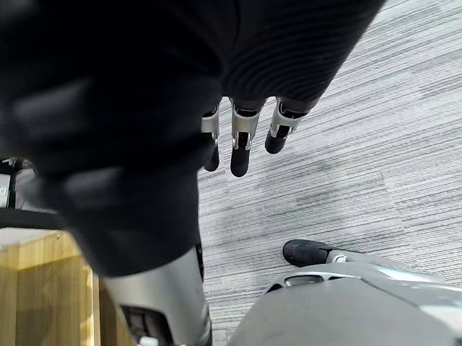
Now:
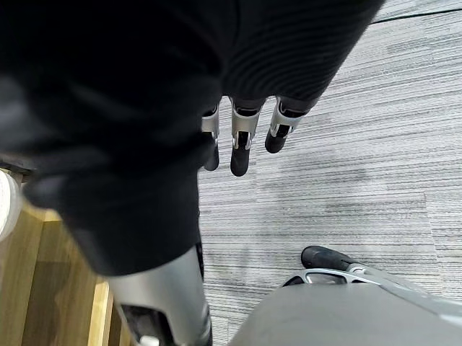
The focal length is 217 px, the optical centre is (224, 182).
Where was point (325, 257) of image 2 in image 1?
[304, 249]
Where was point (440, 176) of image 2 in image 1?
[391, 154]
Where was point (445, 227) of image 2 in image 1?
[405, 199]
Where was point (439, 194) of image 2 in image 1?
[394, 170]
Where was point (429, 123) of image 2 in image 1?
[372, 107]
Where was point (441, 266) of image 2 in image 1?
[410, 236]
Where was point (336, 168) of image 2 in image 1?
[299, 163]
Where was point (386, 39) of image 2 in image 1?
hidden
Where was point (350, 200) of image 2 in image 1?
[316, 190]
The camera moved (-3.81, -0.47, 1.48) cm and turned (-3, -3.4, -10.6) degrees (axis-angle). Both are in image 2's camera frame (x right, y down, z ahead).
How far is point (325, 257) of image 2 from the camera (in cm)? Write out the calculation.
In image 1: (304, 249)
Lens distortion: small
Corrected for the turn = (304, 249) rotated by (3, 3.4, 10.6) degrees = (305, 253)
Shift in x = 305 - 325 = -20 px
Pixels from centre = 305 - 224 = 81 px
Depth = (focal length · move right - pixels from centre · move ahead) / shift = (217 · (-3.81) - 81 · 1.48) / (-20) = (-826.77 - 119.88) / (-20) = -946.65 / (-20) = 47.3 cm
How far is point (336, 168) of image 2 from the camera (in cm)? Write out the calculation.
In image 1: (299, 163)
Lens distortion: small
Corrected for the turn = (299, 163) rotated by (3, 3.4, 10.6) degrees = (317, 167)
Shift in x = 317 - 336 = -19 px
Pixels from centre = 317 - 224 = 93 px
Depth = (focal length · move right - pixels from centre · move ahead) / shift = (217 · (-3.81) - 93 · 1.48) / (-19) = (-826.77 - 137.64) / (-19) = -964.41 / (-19) = 50.8 cm
